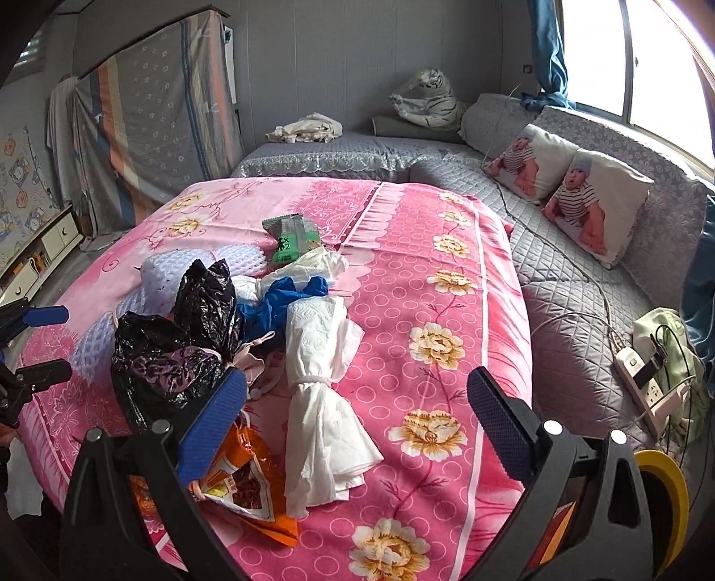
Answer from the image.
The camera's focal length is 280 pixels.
**Tell me how far into the scene the point at column 493, row 175 sits, measured from the camera. In millimetres, please.**
1103

**What's the distance to the point at column 240, row 326 from the camera position (millimetres)?**
217

**Can you tell me which is farther away, the point at column 438, row 99 or the point at column 284, row 437?**
point at column 438, row 99

